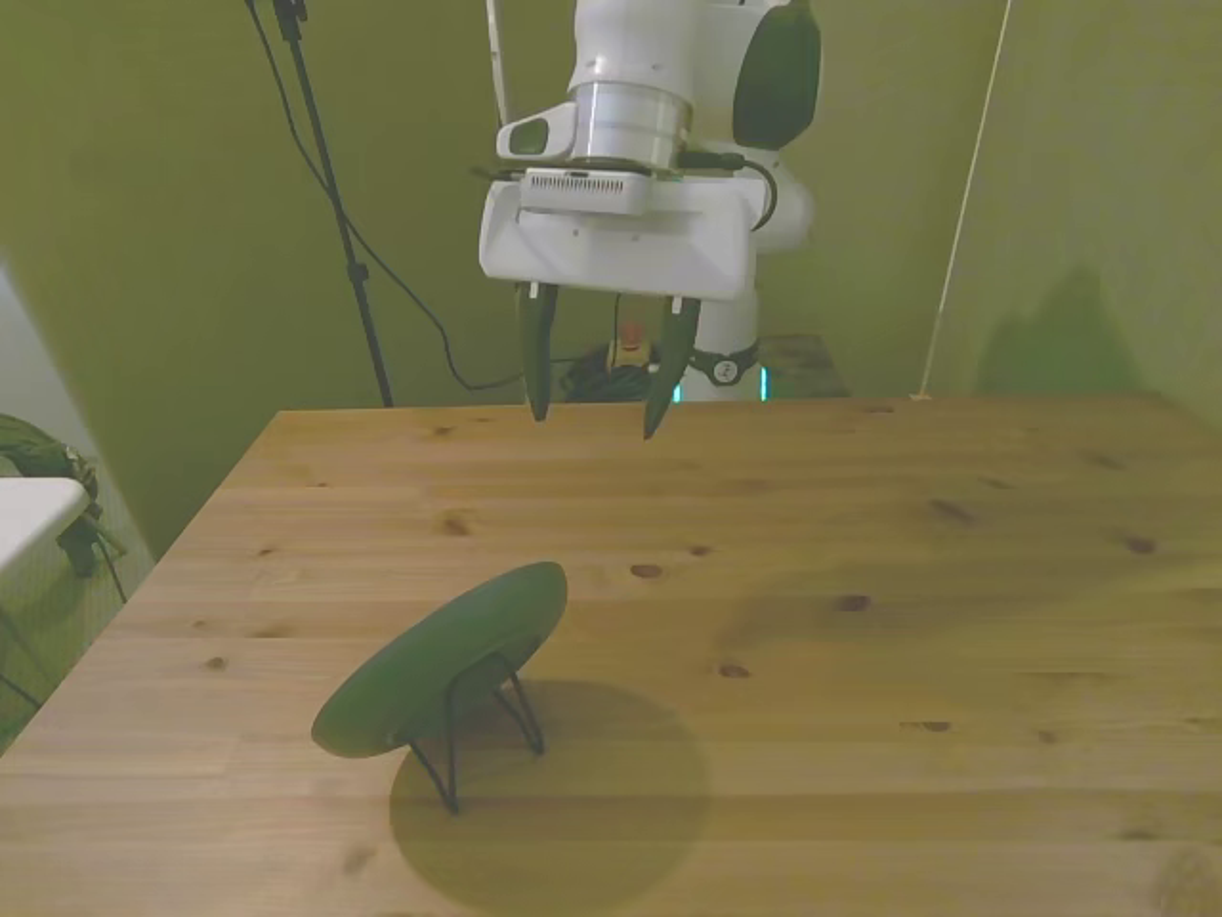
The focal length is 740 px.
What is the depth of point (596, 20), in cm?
47.1
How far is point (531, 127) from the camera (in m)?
0.503
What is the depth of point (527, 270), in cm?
53.1
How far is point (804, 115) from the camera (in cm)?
55.3
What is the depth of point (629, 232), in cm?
50.0
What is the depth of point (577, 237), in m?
0.514
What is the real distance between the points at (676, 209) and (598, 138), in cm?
6.7
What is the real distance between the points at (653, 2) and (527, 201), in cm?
14.8
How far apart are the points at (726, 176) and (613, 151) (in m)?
0.074
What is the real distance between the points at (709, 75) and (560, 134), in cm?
13.1
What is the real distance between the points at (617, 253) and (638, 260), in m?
0.016
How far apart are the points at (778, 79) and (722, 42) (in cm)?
4.8
